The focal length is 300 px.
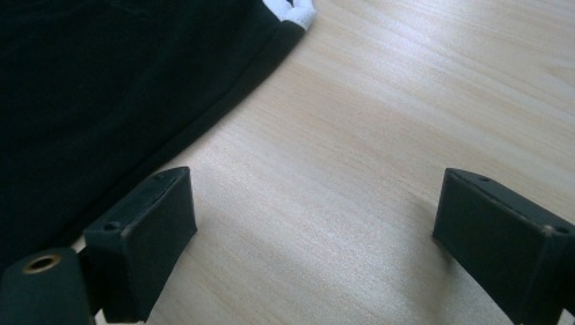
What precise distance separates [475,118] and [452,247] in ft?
0.249

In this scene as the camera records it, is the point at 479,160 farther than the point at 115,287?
Yes

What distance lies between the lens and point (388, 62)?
0.148 metres

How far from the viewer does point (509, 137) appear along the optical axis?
128 millimetres

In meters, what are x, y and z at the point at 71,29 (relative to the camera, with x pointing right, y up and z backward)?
(-0.111, 0.068, -0.150)

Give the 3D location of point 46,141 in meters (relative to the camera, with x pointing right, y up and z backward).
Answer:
(-0.091, 0.008, -0.111)

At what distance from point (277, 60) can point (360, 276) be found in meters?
0.106

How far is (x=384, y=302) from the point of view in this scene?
9.9 centimetres

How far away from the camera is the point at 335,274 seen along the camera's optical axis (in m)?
0.103

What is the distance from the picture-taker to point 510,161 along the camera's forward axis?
123mm

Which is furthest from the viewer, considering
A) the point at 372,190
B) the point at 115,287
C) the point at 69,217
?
the point at 372,190

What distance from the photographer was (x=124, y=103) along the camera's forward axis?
131 millimetres

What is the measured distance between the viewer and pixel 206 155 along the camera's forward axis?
12.4 cm

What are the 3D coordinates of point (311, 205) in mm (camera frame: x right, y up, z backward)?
(9, -17, -114)

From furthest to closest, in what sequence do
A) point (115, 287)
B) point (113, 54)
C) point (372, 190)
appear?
1. point (113, 54)
2. point (372, 190)
3. point (115, 287)

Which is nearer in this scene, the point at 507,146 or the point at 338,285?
the point at 338,285

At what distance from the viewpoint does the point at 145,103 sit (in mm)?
132

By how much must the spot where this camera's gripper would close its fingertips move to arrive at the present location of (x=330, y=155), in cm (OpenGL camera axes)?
(0.9, 1.0, -1.2)

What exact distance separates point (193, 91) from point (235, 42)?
35 millimetres

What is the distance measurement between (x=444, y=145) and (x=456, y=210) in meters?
0.054

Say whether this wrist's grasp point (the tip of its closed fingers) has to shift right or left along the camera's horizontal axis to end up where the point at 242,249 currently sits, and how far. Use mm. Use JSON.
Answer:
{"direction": "left", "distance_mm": 25}

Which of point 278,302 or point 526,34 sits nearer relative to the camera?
point 278,302

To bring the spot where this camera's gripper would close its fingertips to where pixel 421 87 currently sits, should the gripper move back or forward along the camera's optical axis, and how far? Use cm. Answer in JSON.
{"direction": "forward", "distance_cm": 2.9}

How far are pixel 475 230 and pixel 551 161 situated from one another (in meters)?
0.081

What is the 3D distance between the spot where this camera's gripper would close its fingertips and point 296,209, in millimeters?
13

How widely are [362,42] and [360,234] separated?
0.102 metres

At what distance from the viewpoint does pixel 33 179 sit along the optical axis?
113 mm
